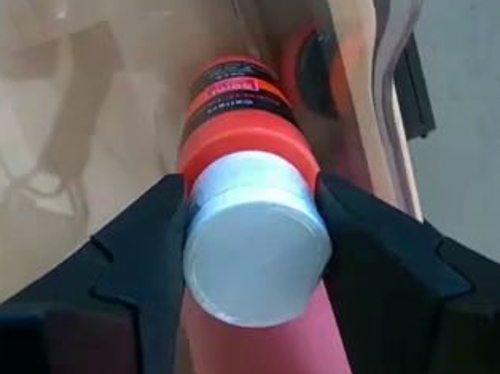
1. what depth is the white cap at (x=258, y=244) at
That's 9 cm.
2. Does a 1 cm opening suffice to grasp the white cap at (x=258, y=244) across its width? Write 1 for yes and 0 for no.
0
